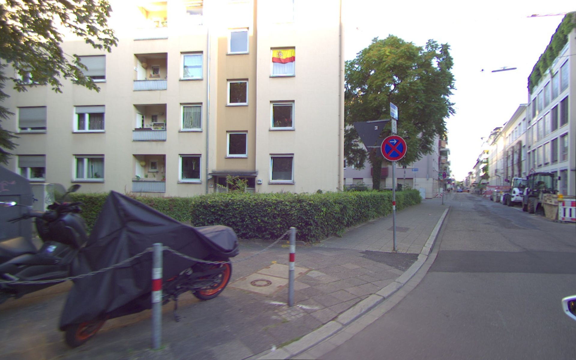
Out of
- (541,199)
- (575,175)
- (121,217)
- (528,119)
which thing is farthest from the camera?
(528,119)

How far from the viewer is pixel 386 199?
1608 centimetres

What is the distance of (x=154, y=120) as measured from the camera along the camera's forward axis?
17748 mm

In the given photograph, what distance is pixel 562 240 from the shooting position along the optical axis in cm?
859

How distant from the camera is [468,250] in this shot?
7.38 meters

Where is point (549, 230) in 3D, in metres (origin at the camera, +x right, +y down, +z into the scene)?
(9.28, 1.65, 10.56)

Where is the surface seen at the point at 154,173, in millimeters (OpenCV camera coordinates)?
(-8241, -487, 18000)

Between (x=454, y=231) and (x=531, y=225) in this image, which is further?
(x=531, y=225)

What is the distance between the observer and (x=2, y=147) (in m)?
17.9

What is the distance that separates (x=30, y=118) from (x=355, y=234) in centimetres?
2038

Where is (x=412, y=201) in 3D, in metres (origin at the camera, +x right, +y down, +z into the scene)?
(10.50, 1.62, 25.27)

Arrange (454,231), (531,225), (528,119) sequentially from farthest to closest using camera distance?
(528,119) > (531,225) > (454,231)

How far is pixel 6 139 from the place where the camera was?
15033 mm

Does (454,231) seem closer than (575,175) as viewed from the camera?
Yes

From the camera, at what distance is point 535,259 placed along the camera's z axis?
251 inches

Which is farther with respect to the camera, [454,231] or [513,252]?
[454,231]

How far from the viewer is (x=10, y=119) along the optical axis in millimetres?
17819

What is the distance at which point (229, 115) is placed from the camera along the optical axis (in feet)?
54.1

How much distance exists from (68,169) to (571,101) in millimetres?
39017

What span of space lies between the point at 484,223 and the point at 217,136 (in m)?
13.6

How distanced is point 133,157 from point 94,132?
8.75ft

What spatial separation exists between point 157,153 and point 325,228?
1354 centimetres

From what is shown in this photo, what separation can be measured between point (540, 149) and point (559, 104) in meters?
7.42
